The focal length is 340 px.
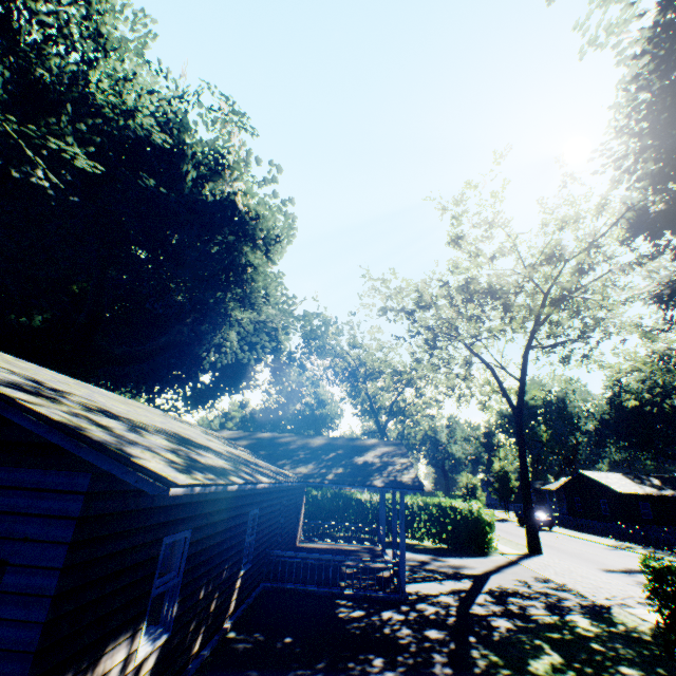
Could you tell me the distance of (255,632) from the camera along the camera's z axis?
861 centimetres

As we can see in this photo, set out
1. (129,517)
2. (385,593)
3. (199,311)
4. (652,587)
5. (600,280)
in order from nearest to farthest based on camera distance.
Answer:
(129,517), (652,587), (385,593), (199,311), (600,280)

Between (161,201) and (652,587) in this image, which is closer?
(652,587)

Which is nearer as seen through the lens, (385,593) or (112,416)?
(112,416)

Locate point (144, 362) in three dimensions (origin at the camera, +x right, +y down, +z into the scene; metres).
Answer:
(-12.02, 1.54, 20.95)

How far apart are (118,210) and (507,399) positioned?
91.6ft

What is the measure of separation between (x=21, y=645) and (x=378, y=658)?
7398 mm

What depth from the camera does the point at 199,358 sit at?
2611 cm

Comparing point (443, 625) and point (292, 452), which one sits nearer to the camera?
point (443, 625)

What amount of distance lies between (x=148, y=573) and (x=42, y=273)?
1686 centimetres

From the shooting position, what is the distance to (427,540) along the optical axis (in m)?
22.5

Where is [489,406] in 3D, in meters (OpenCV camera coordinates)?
(12.33, 5.54, 27.48)

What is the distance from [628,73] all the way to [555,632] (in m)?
18.7

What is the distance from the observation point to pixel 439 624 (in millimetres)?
9875

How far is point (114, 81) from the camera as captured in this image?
535 inches

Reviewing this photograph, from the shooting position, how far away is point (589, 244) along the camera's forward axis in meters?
20.8

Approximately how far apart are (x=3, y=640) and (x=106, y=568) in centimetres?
97

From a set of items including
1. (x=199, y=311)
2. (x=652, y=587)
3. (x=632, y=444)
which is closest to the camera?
(x=652, y=587)

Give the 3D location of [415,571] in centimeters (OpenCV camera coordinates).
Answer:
(359, 1083, 1565)

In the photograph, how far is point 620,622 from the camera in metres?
11.1

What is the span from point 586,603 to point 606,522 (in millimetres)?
35826

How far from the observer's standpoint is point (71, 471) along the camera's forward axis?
3.91 m

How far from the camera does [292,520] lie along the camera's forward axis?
17.5 metres
